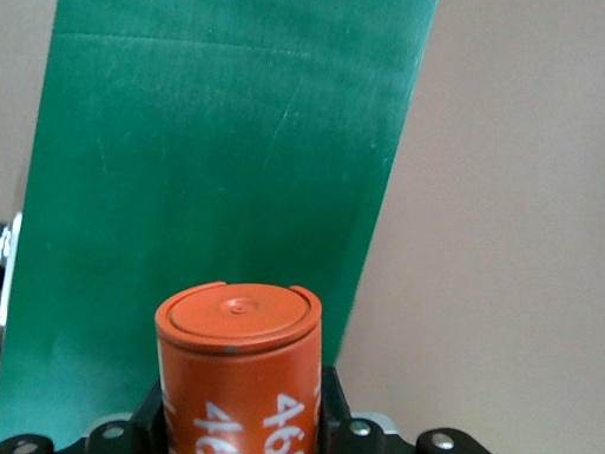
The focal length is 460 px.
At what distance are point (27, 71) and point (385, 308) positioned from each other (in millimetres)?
253

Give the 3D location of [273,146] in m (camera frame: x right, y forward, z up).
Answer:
(-0.012, 0.187, 0.033)

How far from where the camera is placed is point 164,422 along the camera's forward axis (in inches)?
5.14

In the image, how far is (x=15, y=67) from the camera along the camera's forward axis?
222mm

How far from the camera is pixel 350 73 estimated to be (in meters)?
0.187

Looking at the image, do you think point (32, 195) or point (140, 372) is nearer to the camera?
point (32, 195)

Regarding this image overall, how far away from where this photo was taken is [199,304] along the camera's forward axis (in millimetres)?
127

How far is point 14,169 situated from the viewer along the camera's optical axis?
0.232 metres

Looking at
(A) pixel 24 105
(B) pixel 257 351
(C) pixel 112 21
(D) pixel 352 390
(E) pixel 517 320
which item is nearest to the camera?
(B) pixel 257 351

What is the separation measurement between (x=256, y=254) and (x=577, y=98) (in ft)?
0.850

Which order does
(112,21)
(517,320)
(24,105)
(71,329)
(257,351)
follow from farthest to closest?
(517,320) → (24,105) → (71,329) → (112,21) → (257,351)

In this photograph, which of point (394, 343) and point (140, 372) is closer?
point (140, 372)

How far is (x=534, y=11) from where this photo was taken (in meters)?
0.293

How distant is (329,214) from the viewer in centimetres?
19.7

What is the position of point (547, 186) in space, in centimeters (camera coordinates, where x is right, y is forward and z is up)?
(17.0, 32.5, 2.8)

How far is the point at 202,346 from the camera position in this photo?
0.107m

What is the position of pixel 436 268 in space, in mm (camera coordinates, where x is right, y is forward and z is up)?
(91, 315, -28)

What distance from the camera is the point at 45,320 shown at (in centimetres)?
18.6

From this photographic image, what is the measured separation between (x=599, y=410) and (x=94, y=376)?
1.285 feet

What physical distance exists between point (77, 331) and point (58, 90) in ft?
0.325

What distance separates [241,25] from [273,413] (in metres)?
0.140

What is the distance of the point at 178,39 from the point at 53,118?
0.188 ft
